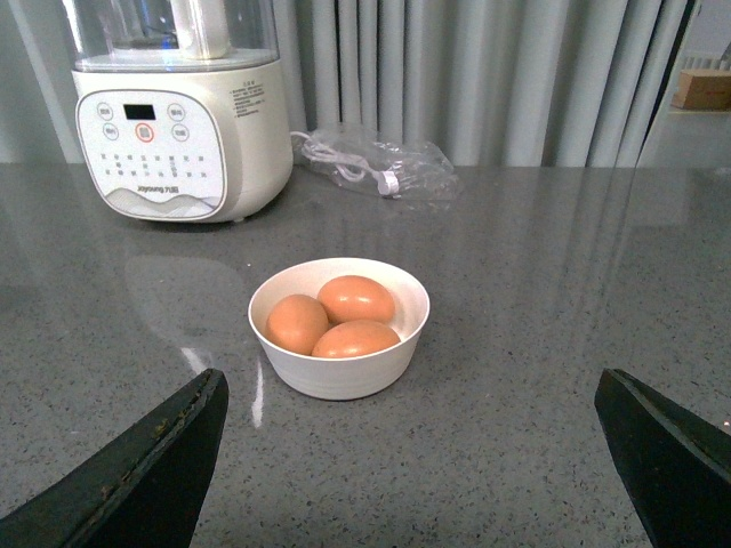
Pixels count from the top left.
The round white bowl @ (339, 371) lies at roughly 265 millimeters from the camera.
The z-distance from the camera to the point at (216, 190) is 472 millimeters.
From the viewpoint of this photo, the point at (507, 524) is 219 millimeters away.
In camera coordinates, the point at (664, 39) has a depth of 610 millimeters.
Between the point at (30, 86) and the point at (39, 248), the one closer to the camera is the point at (39, 248).
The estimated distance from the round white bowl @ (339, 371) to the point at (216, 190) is 290 millimeters.
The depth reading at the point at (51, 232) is 528 millimeters.
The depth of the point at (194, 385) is 91 millimeters.
